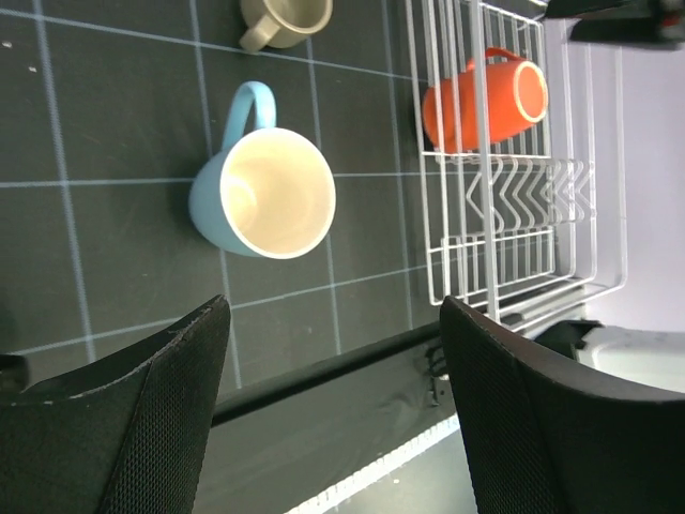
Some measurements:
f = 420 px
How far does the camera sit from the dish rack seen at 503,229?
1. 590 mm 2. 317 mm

1

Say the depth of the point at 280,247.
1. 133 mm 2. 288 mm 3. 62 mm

2

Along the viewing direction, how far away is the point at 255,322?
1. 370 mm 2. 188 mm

1

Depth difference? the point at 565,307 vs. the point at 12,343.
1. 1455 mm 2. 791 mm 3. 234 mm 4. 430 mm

4

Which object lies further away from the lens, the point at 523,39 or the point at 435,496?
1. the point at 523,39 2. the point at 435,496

1

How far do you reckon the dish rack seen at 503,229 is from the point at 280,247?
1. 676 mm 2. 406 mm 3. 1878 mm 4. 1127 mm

2

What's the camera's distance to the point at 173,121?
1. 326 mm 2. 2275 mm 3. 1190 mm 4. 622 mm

1

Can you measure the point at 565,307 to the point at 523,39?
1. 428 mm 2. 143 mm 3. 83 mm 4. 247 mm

1

